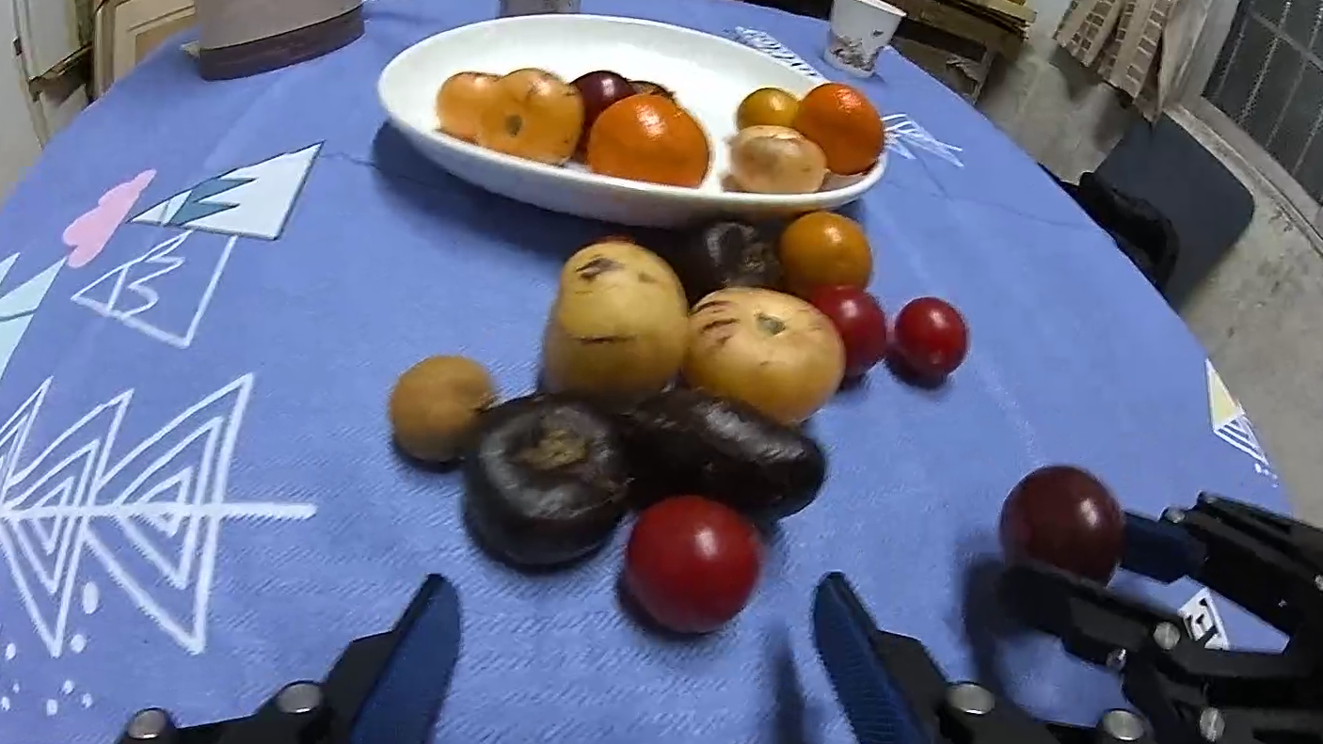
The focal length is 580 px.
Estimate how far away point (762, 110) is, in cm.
25.0
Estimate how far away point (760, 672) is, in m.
0.128
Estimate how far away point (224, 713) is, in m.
0.096
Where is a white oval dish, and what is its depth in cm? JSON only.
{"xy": [540, 48], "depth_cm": 30.9}
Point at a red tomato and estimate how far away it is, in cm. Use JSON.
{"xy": [691, 561], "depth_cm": 11.7}
